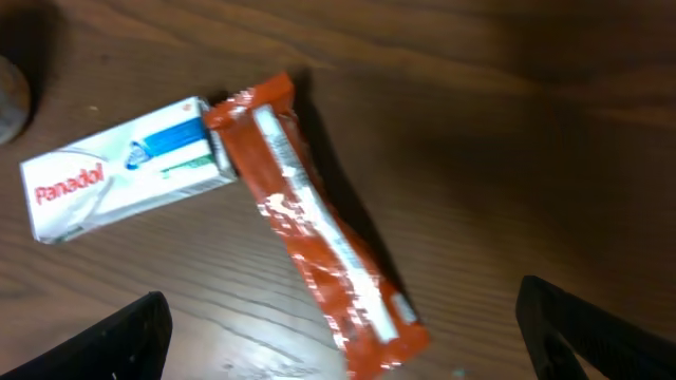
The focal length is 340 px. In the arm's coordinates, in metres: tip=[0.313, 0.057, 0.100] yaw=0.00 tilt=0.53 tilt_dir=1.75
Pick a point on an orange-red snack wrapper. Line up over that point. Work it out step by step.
Orange-red snack wrapper: at (317, 231)
Spot straight below the gripper: (352, 269)
Gap right in the image ≈ -0.018 m
Gap up in the image ≈ 0.020 m
Image right, in the arm's axes = (cos(yaw), sin(yaw)) = (cos(0.00), sin(0.00)) = (1.000, 0.000)
Image up, in the arm's axes = (-sin(yaw), cos(yaw)) = (0.000, 1.000)
Move = gap right × image right + gap up × image up = -0.018 × (1.000, 0.000) + 0.020 × (0.000, 1.000) = (-0.018, 0.020) m
Target = tip + move = (0.313, 0.057) + (-0.018, 0.020) = (0.295, 0.077) m
Distance to move = √((-0.018)² + 0.020²) = 0.027 m
Lined up already (within 0.02 m)? 0.027 ≥ 0.02, so no
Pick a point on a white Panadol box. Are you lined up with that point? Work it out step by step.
White Panadol box: at (120, 185)
Spot straight below the gripper: (352, 269)
Gap right in the image ≈ -0.134 m
Gap up in the image ≈ 0.045 m
Image right, in the arm's axes = (cos(yaw), sin(yaw)) = (cos(0.00), sin(0.00)) = (1.000, 0.000)
Image up, in the arm's axes = (-sin(yaw), cos(yaw)) = (0.000, 1.000)
Move = gap right × image right + gap up × image up = -0.134 × (1.000, 0.000) + 0.045 × (0.000, 1.000) = (-0.134, 0.045) m
Target = tip + move = (0.313, 0.057) + (-0.134, 0.045) = (0.179, 0.102) m
Distance to move = √((-0.134)² + 0.045²) = 0.141 m
Lined up (within 0.02 m)? 0.141 ≥ 0.02, so no
